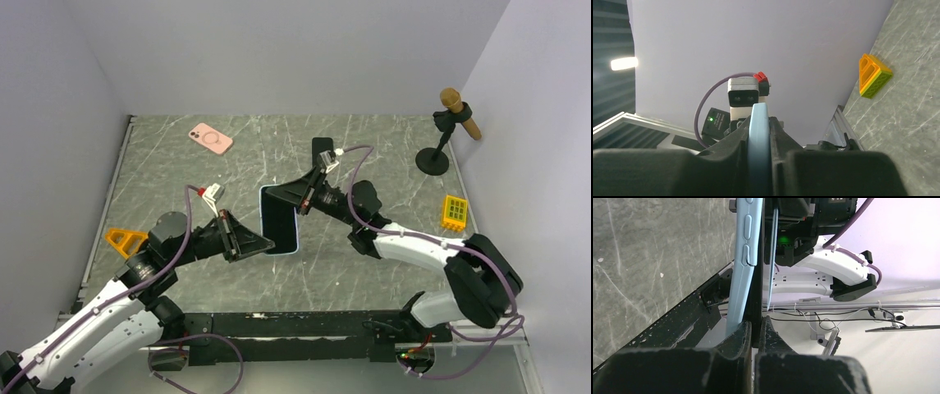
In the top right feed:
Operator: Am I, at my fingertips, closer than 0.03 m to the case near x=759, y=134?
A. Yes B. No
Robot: B. No
